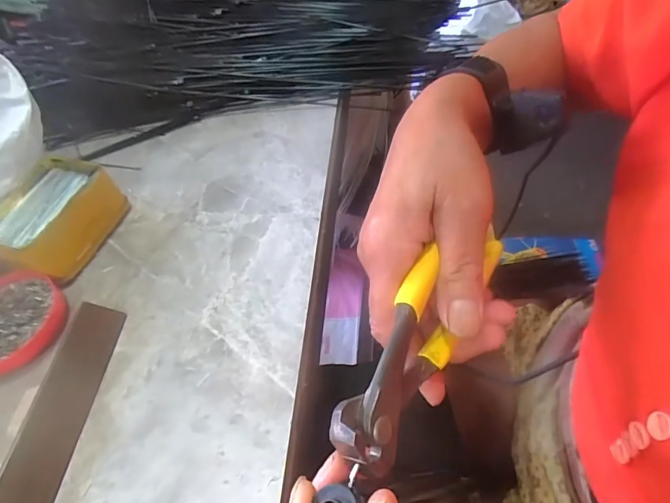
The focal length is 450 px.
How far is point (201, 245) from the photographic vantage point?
1.435 feet

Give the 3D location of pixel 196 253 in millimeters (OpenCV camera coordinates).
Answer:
(-132, 1, 432)

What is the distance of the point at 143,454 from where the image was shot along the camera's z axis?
1.092 feet

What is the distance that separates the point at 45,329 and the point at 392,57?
1.533ft

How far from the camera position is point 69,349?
1.189 feet

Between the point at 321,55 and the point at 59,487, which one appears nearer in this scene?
the point at 59,487

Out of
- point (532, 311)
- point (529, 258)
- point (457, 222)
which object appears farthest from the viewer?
point (529, 258)

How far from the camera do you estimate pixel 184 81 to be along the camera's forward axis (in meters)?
0.55

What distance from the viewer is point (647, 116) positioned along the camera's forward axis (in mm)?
255

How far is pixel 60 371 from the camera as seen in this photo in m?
0.35

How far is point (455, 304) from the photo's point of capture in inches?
8.11

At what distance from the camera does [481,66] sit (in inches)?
11.52

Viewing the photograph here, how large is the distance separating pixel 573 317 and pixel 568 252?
0.90 m

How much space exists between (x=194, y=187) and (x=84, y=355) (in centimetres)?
19.9

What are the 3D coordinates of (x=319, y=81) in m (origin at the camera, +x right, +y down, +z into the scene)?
(-0.019, -0.213, 0.547)

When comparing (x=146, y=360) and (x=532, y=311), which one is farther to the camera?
(x=532, y=311)

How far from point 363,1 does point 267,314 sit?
17.59 inches

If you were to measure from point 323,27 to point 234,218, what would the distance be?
30.0cm

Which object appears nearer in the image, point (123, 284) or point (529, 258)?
point (123, 284)

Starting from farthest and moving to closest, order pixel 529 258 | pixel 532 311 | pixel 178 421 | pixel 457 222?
1. pixel 529 258
2. pixel 532 311
3. pixel 178 421
4. pixel 457 222

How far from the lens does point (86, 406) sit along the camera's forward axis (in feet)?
1.17

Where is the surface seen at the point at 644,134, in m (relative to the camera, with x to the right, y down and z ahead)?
(0.188, -0.071, 0.259)
